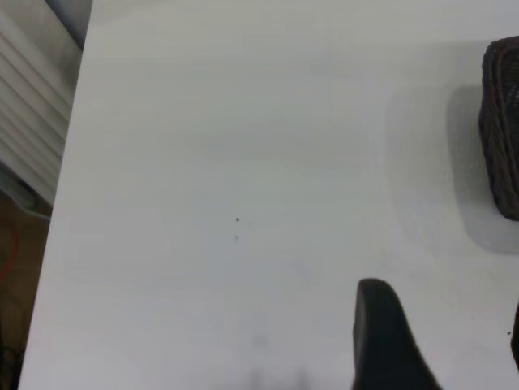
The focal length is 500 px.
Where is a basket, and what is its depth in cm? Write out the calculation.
Pixel: (503, 130)
Edges: (498, 40), (498, 210)
Span in pixels = 210 − 40 = 170 px
Actual span ≈ 17.1 cm
Distance = focal length × actual span / span in pixels = 500 × 17.1 / 170 = 50.3 cm
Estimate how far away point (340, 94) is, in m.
0.597
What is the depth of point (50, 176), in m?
0.944
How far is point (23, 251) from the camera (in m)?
1.541
